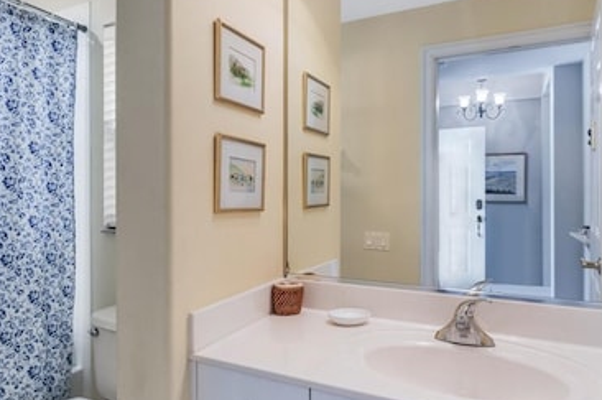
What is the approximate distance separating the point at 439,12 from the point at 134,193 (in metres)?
1.08

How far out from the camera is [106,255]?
2099mm

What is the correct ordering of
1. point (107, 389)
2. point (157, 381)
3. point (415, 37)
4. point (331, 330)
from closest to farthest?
point (157, 381) → point (331, 330) → point (415, 37) → point (107, 389)

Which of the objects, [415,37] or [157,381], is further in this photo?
[415,37]

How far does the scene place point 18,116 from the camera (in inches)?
72.4

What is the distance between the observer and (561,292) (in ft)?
4.25

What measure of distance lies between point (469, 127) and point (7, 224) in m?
1.75

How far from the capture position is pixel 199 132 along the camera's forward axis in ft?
3.77

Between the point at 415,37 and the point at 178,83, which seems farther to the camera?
the point at 415,37

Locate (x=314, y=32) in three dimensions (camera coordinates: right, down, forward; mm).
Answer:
(35, -571, 1672)

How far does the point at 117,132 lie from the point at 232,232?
410 mm

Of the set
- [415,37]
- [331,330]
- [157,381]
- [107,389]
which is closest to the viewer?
[157,381]

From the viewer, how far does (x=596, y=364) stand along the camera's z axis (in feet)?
3.62

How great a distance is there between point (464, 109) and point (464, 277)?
1.67 ft

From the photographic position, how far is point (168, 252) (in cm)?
103

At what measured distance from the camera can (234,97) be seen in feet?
4.25

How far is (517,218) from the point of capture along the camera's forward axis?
1.40 m

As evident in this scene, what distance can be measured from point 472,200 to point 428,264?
0.23 metres

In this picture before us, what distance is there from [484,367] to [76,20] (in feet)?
7.40

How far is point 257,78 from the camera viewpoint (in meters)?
1.41

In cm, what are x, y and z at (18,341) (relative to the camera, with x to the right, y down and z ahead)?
(-119, 59, 174)

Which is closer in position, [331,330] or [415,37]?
[331,330]

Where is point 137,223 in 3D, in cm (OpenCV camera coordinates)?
(-40, 6, 107)
